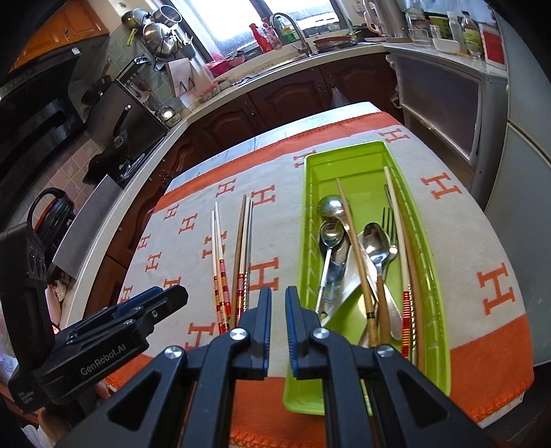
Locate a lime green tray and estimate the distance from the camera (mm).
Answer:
(425, 248), 141 mm

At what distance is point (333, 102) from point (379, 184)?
83.9cm

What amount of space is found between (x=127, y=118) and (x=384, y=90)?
1293 mm

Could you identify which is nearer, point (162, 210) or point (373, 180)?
point (373, 180)

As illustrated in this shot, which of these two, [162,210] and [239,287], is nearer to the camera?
[239,287]

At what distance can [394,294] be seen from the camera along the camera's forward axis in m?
0.170

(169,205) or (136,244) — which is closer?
(169,205)

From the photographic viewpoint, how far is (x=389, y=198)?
0.230 meters

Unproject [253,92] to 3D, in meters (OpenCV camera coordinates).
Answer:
(-0.107, -0.687, 0.826)

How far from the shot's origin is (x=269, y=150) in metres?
0.441

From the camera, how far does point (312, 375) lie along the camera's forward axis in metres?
0.066

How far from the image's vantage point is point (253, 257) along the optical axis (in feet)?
0.906

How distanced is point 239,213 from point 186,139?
80.7 cm

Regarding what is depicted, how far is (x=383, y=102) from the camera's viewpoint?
811 mm

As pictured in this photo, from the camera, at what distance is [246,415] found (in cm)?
15.3

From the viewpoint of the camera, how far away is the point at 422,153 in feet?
0.832

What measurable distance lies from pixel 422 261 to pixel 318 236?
0.118m

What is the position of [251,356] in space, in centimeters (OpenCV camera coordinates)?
(-0.9, 4.6, 7.2)

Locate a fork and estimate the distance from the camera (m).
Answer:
(387, 221), 0.215 m
